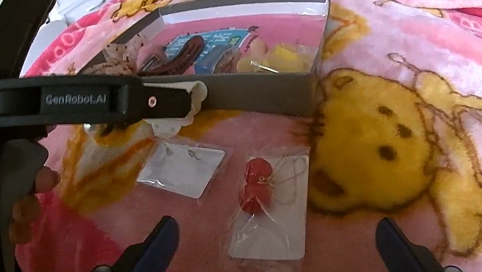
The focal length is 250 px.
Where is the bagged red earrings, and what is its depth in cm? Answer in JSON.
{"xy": [257, 187], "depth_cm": 13.8}
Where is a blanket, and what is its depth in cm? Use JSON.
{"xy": [464, 53], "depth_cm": 22.8}
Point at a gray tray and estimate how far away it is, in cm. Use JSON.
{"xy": [263, 105], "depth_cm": 19.8}
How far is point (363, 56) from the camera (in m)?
0.241
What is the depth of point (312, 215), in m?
0.138
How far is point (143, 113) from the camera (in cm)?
11.4
